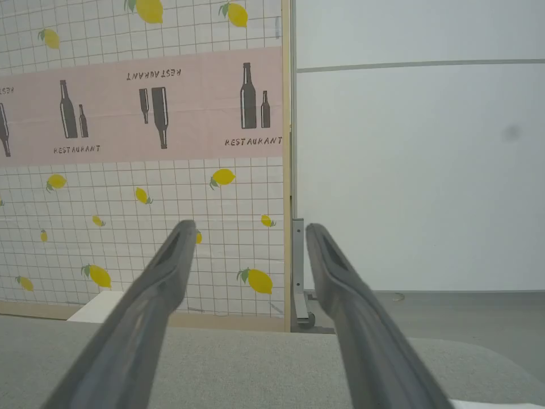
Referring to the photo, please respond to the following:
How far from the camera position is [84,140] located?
0.86 meters

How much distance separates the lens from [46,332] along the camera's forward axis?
0.43 metres

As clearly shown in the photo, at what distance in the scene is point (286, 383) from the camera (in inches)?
13.66

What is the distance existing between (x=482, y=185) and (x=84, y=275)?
1473mm

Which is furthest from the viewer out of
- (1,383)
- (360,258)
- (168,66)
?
(360,258)

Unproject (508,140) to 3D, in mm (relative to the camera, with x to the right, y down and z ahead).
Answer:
(794, -216, 1010)

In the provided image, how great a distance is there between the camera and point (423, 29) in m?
0.95

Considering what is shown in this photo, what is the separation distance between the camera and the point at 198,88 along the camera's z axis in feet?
2.72

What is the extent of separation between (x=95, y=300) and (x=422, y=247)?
1205 millimetres

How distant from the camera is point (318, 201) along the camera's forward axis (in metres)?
1.07

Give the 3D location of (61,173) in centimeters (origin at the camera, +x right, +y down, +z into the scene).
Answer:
(-73.1, -10.8, 89.1)

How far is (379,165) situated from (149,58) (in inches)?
33.20

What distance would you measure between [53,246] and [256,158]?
83.4 cm

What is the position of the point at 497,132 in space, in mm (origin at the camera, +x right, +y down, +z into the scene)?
(754, -244, 1006)

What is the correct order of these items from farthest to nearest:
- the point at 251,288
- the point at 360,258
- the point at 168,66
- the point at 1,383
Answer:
the point at 360,258, the point at 251,288, the point at 168,66, the point at 1,383

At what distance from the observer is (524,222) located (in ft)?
3.49

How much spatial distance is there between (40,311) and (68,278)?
23.2cm

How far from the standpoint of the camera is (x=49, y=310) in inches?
40.53

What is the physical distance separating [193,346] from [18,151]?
991 millimetres

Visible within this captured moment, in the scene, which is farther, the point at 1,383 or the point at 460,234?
the point at 460,234

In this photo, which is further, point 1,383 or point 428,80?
point 428,80

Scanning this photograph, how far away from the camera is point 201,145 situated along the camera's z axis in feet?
2.82

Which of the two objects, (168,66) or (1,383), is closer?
(1,383)
